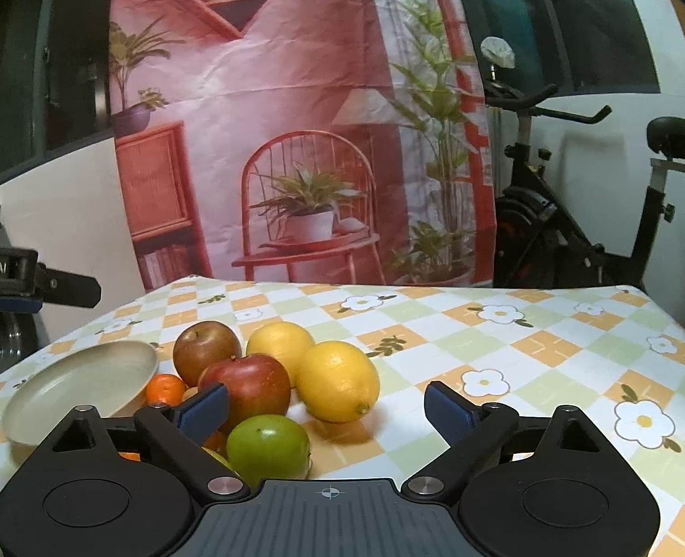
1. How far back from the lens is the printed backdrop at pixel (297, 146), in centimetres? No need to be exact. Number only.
93
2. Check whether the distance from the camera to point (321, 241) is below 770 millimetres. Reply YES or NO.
NO
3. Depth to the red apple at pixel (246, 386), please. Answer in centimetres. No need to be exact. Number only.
19
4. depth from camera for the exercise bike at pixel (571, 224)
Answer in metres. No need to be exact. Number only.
0.97
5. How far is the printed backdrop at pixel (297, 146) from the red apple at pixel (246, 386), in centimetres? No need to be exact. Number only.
86
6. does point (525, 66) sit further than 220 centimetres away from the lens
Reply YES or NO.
NO
